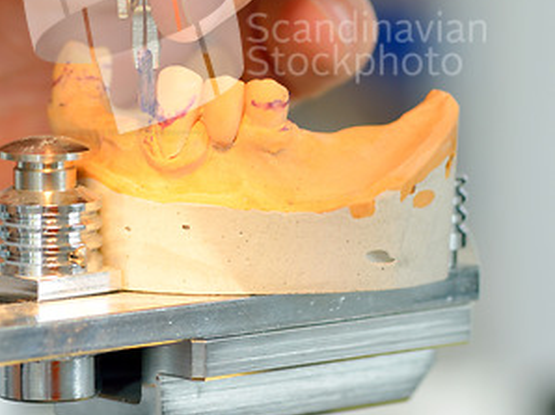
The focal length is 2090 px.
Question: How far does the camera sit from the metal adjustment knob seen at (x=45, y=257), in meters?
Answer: ~0.287 meters

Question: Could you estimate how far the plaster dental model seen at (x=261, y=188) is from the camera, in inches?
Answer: ~11.7 inches

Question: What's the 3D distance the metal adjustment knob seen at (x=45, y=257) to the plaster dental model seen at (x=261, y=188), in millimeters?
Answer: ~32 millimeters

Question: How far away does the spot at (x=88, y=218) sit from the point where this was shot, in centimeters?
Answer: ~29.2 centimeters

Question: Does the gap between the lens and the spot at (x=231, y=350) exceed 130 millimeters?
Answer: yep

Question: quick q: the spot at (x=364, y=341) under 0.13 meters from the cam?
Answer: nope

